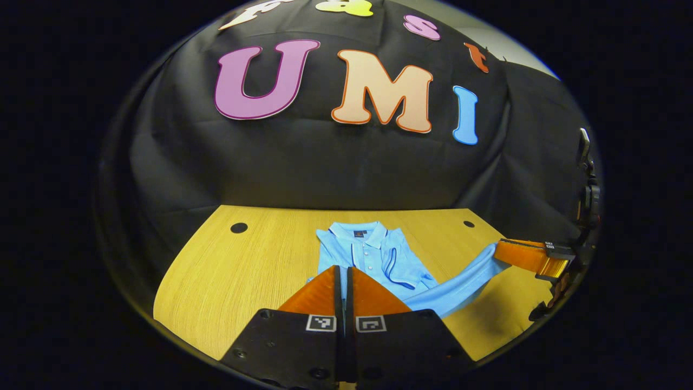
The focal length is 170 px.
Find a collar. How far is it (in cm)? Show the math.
Position in the image: (342, 229)
Opposite edges: (333, 223), (384, 236)
Size in pixels = sqrt((384 - 333)**2 + (236 - 223)**2) = 53 px
Actual size ~ 15.6 cm
Distance from the camera = focal length * actual size / size in pixels = 170 * 15.6 / 53 = 50.0 cm
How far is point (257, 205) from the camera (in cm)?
54.4
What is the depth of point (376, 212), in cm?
61.3
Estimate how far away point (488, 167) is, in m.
0.605
